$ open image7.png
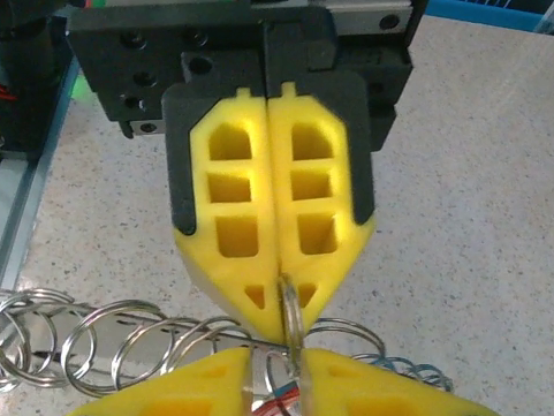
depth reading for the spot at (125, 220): 37.4 centimeters
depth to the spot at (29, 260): 33.7 centimeters
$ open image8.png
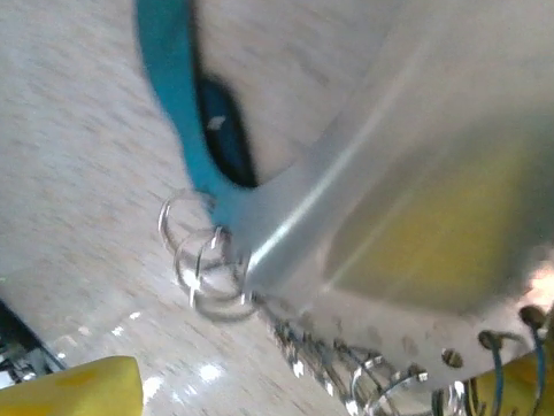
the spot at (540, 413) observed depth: 6.5 centimeters
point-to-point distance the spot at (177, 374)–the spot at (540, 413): 16.4 centimeters
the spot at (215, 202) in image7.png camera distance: 11.6 centimeters
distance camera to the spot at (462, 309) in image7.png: 39.2 centimeters
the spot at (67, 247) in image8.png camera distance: 22.7 centimeters
